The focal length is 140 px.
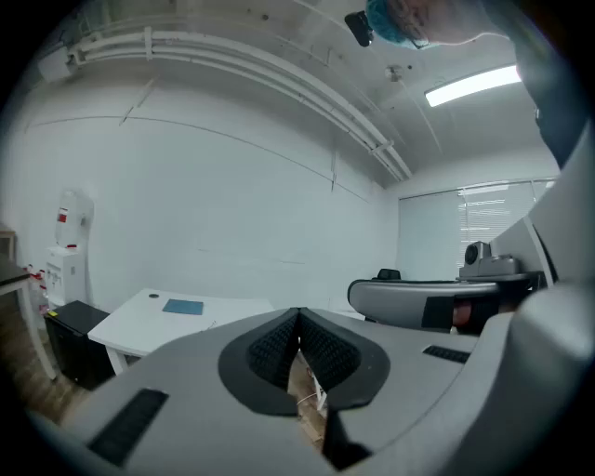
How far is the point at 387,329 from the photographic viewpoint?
0.208 ft

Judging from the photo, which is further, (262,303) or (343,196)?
(343,196)

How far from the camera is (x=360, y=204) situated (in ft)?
6.611

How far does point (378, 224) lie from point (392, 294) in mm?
2635

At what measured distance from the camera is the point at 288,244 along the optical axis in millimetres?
1423

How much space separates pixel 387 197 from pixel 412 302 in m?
2.951

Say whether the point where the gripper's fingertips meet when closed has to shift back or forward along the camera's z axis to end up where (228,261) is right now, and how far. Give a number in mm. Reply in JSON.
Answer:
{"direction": "forward", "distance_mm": 1023}

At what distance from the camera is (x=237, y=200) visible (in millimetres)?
1173

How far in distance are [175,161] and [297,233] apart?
53.17 inches

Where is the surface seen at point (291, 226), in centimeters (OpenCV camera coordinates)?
(-5.3, -12.5, 144.1)

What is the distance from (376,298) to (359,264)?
2.129 m

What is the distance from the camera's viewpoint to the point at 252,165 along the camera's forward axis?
1.229 m

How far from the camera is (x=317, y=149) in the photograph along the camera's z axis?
64.04 inches

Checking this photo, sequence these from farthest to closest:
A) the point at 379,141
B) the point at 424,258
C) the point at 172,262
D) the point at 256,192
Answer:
1. the point at 424,258
2. the point at 379,141
3. the point at 256,192
4. the point at 172,262

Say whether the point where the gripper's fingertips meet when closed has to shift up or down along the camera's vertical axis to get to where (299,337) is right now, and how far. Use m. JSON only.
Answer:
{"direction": "down", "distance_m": 0.027}

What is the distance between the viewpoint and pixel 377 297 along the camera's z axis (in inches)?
3.48

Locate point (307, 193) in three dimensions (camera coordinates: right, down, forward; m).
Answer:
(0.120, -0.505, 1.539)

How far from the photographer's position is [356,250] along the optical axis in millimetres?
1960

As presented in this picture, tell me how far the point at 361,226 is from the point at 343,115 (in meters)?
1.513

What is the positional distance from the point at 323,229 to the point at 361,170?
4.375 ft

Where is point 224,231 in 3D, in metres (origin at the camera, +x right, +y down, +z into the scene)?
(-0.616, -0.064, 1.123)

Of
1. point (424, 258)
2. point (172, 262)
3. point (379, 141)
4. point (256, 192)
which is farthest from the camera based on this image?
point (424, 258)

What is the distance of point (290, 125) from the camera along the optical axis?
1437 mm

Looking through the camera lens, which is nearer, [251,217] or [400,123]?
[251,217]

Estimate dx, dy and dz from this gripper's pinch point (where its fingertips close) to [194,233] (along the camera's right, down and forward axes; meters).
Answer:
(-0.839, -0.092, 0.892)

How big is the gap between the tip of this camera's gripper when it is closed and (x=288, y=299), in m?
1.423

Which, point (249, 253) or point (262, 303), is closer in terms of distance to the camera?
point (262, 303)
